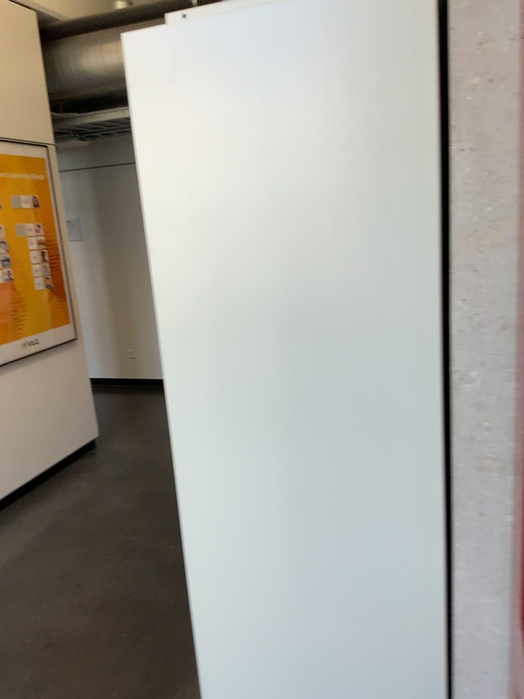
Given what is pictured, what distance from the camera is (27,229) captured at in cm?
355

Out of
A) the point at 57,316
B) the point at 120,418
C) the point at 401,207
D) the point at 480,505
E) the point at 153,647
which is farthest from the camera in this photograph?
the point at 120,418

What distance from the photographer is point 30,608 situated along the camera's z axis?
2518 millimetres

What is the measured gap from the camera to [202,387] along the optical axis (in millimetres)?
1070

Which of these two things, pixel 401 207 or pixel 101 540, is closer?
pixel 401 207

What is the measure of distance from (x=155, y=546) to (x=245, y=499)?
2041 millimetres

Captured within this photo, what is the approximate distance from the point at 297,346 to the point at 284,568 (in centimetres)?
43

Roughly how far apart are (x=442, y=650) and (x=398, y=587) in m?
0.13

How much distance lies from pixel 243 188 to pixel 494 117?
40cm

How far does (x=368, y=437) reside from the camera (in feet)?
3.23

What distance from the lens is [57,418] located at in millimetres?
3861

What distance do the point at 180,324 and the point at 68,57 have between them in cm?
360

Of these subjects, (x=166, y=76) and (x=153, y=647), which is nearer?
(x=166, y=76)

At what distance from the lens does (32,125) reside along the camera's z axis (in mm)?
3604

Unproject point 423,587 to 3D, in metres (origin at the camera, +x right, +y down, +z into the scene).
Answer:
(0.28, 0.43, 1.01)

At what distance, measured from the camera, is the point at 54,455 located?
12.5 ft

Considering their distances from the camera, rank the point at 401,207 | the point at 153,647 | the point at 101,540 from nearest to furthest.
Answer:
the point at 401,207, the point at 153,647, the point at 101,540

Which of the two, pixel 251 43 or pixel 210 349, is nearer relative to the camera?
pixel 251 43

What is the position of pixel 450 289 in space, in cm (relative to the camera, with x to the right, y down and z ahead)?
(25, -7, 77)

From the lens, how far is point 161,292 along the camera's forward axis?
106 centimetres

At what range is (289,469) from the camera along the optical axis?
1.05m

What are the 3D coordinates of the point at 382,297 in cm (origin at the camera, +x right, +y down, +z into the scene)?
(19, -7, 92)

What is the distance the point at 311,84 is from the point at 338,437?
572 mm
